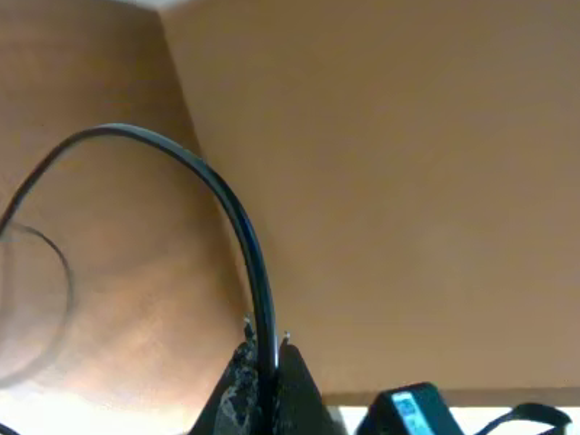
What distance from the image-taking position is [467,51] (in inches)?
29.12

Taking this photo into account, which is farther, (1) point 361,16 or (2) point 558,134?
(1) point 361,16

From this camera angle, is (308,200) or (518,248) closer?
(518,248)

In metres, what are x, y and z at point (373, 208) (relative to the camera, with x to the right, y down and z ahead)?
(0.148, -0.017, 0.844)

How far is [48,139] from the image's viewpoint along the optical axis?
0.565m

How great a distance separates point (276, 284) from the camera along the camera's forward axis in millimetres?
945

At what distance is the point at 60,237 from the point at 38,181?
0.069 meters

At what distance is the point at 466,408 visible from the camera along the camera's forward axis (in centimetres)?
85.9

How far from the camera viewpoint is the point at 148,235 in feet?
2.338

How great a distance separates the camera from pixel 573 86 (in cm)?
70.6

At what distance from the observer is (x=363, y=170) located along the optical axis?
2.736ft

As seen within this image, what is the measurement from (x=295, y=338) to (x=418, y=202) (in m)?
0.373

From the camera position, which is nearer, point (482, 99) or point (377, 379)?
point (482, 99)

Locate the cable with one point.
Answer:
(196,163)

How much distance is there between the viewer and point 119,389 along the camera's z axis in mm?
599

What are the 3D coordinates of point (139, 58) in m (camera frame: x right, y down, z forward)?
(-0.256, -0.270, 0.784)

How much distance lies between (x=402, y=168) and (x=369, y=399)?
0.459 metres

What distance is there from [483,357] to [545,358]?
0.098 meters
